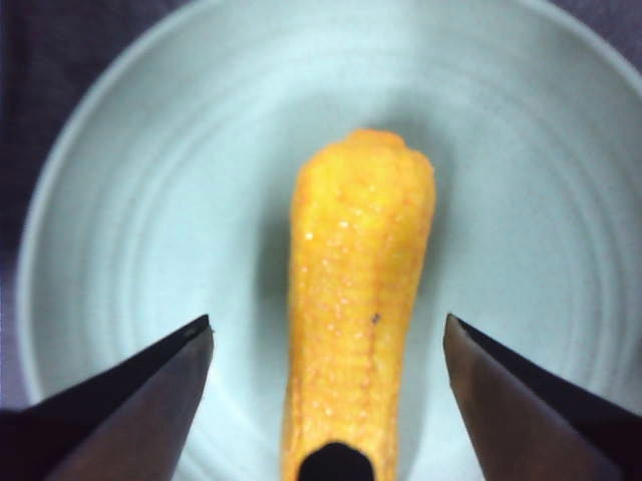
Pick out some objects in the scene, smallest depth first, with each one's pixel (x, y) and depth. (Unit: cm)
- yellow corn cob: [362, 210], 11.7 cm
- light green plate: [162, 202], 15.4 cm

